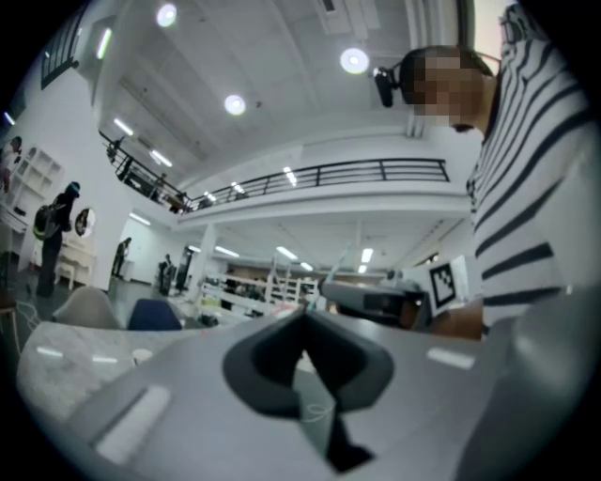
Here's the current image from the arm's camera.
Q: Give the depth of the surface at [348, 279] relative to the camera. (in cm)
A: about 677.7 centimeters
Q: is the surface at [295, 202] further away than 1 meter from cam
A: yes
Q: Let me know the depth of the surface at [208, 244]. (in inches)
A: about 119.8 inches
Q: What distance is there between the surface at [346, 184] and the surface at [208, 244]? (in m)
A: about 3.259 meters
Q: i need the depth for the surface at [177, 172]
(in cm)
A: about 593.3 centimeters
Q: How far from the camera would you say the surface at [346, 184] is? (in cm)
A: about 220.6 centimeters
